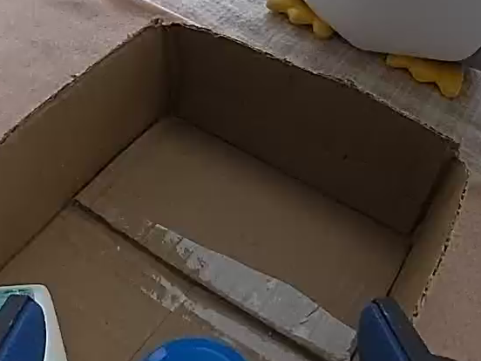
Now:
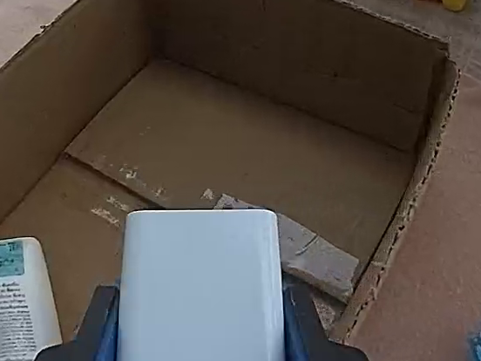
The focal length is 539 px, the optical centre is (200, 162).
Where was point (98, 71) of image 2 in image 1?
[116, 124]
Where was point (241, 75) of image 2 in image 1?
[253, 144]
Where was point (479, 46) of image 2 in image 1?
[471, 135]
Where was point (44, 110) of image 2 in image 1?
[63, 158]
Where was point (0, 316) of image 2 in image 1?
out of view
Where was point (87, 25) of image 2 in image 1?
[113, 79]
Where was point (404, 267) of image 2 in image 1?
hidden
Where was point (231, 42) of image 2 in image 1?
[248, 112]
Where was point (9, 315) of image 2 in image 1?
out of view
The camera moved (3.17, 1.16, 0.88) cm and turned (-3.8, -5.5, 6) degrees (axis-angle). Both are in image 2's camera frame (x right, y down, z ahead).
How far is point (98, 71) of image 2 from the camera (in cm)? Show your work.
Match in image 1: (116, 124)
Lens distortion: small
With the camera's turn undone = (116, 124) rotated by (3.8, 5.5, -6) degrees = (163, 95)
Disparity in x = 163 − 98 = 65 px
Pixels from centre = 163 − 200 = -37 px
Depth = (focal length × move right − pixels from centre × move ahead) ÷ disparity = (539 × 3.17 − (-37) × 0.88) ÷ 65 = (1708.63 − (-32.56)) ÷ 65 = 1741.19 ÷ 65 = 26.8 cm
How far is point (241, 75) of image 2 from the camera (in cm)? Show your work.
Match in image 1: (253, 144)
Lens distortion: small
With the camera's turn undone = (253, 144) rotated by (3.8, 5.5, -6) degrees = (302, 99)
Disparity in x = 302 − 241 = 61 px
Pixels from centre = 302 − 200 = 102 px
Depth = (focal length × move right − pixels from centre × move ahead) ÷ disparity = (539 × 3.17 − 102 × 0.88) ÷ 61 = (1708.63 − 89.76) ÷ 61 = 1618.87 ÷ 61 = 26.5 cm
